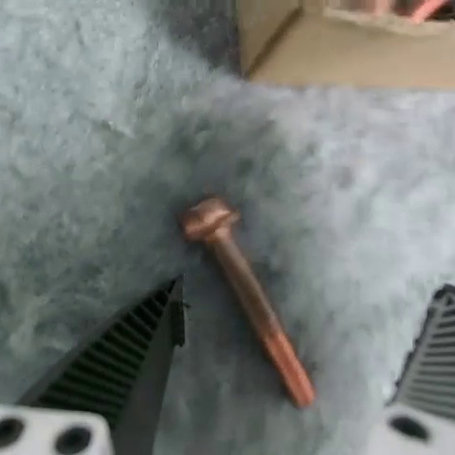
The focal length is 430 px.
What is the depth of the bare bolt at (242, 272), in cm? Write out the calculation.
Physical size ~ 6.8 cm
Edges: (197, 203), (305, 370)
Apparent size = sqrt((305 - 197)**2 + (370 - 203)**2) = 199 px
Distance = focal length * physical size / apparent size = 430 * 6.8 / 199 = 14.7 cm
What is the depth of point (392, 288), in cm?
15.9
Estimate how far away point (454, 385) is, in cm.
8.5
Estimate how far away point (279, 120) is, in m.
0.157
